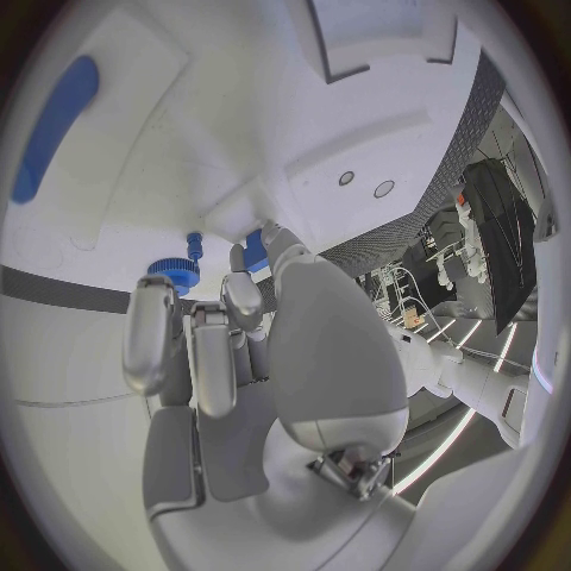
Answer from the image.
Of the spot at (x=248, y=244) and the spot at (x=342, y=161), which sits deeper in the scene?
spot at (x=248, y=244)
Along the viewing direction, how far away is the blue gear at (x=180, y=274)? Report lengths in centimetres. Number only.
15.5
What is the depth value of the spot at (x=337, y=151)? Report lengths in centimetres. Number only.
8.8
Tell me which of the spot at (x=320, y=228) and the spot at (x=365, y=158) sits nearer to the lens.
spot at (x=365, y=158)
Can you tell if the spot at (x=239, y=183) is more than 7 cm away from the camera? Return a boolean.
True
